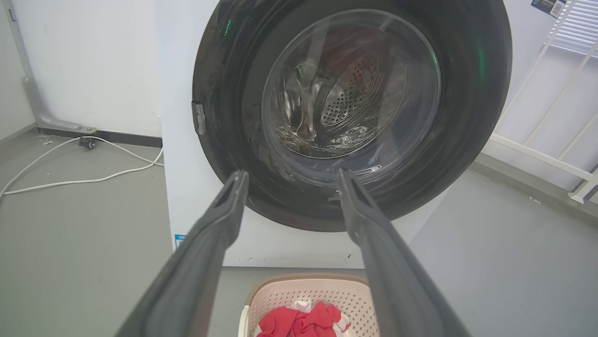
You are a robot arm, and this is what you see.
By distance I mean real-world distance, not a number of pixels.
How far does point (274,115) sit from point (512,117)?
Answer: Roughly 179.3 cm in a straight line.
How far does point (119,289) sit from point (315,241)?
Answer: Roughly 48.8 cm in a straight line.
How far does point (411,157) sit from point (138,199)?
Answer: Roughly 85.9 cm in a straight line.
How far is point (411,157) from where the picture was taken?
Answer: 45.3 cm, roughly.
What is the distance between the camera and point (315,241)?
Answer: Point (315,241) sits about 58.5 cm away.
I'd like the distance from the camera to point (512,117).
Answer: It's roughly 146.0 cm from the lens.
